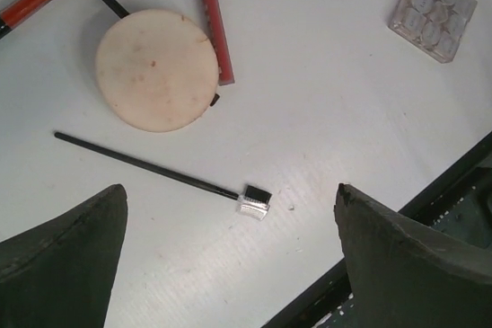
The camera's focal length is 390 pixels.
For a 6cm opening, is the round compact located at 157,66 narrow enough?
Nope

Guess how far the red lip tube located at 1,23 is from the lens. I need it in cm.
25.6

Please tell me the depth of the round compact located at 157,66 as seen from the camera. I need it in cm.
27.7

